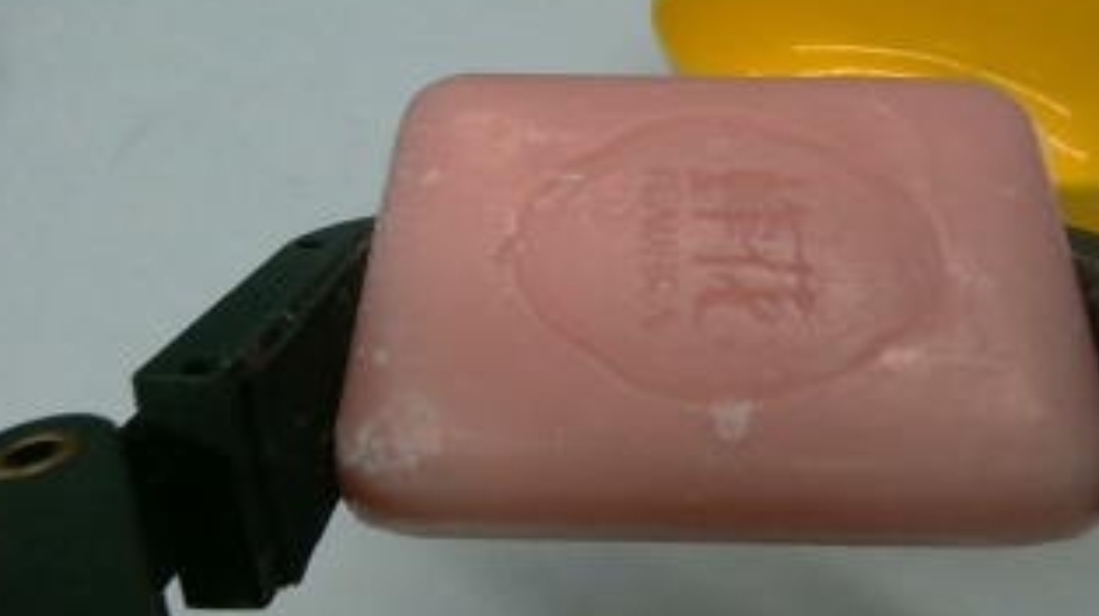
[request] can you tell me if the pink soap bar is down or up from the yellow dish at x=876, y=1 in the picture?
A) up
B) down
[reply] B
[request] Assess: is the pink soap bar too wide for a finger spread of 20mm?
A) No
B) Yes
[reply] B
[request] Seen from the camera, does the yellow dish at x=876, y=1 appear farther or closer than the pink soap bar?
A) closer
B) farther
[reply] B
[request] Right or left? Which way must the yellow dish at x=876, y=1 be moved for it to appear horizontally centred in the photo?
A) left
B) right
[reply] A
